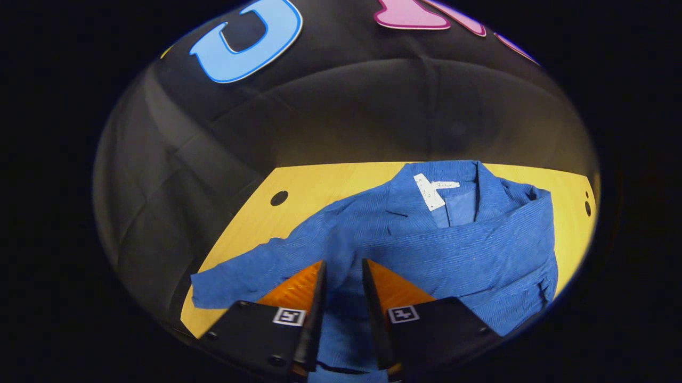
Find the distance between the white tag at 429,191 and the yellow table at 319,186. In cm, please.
About 23.9cm
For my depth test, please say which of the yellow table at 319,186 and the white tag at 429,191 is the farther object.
The yellow table
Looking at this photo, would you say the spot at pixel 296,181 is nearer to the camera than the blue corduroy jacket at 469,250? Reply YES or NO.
NO
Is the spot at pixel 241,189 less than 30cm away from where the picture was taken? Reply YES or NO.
NO
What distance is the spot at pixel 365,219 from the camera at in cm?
About 27.3cm
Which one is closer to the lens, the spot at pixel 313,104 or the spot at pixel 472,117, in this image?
The spot at pixel 472,117
